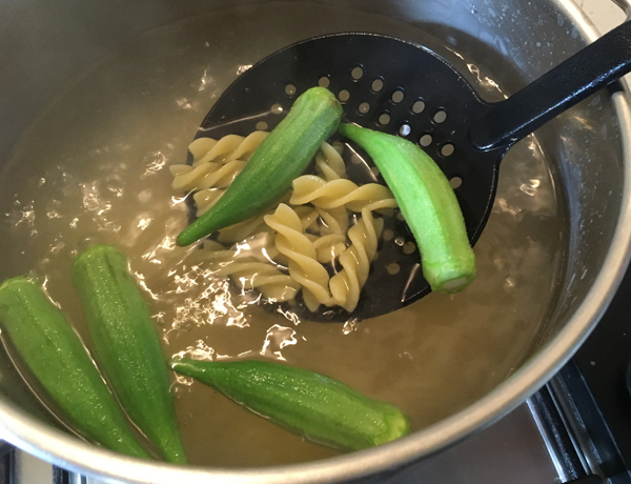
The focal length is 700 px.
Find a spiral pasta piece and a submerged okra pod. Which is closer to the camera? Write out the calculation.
Spiral pasta piece: at (358, 257), depth ~ 25.5 cm
Submerged okra pod: at (303, 401), depth ~ 23.2 cm
Compare the depths: 23.2 < 25.5
Closer: submerged okra pod
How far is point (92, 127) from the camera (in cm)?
29.2
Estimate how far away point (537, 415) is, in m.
0.26
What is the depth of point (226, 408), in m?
0.24
